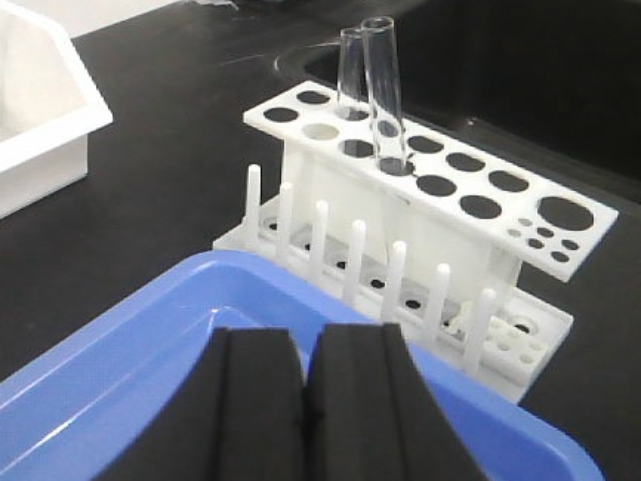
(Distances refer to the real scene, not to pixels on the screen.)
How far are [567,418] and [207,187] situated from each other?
30.2 centimetres

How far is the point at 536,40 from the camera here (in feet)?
3.45

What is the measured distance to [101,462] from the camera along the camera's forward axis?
14.56 inches

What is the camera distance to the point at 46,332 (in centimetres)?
43.5

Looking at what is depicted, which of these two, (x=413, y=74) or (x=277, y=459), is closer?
(x=277, y=459)

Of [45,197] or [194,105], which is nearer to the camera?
[45,197]

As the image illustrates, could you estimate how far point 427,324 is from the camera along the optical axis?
16.74 inches

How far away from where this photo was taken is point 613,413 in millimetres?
422

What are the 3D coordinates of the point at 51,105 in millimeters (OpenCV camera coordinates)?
(-202, -101, 539)

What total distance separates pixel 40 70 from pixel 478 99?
2.514 ft

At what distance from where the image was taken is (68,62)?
1.670ft

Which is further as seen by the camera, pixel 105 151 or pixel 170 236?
pixel 105 151

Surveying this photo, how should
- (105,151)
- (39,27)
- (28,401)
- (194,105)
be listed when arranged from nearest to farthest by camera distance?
(28,401), (39,27), (105,151), (194,105)

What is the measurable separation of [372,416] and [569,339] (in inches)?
15.42

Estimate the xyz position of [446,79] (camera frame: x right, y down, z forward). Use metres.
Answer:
(0.183, -0.235, 1.057)

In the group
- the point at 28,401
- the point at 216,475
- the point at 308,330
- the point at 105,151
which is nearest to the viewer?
the point at 216,475

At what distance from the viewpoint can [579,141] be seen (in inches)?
42.70

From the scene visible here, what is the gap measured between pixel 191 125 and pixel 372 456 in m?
0.57

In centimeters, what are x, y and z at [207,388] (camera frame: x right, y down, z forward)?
(-1.6, 2.1, 10.6)

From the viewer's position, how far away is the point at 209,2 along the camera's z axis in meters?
0.85

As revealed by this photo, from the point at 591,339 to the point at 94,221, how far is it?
0.34 metres

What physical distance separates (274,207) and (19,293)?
0.17 meters

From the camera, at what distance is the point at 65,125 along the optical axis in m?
0.50
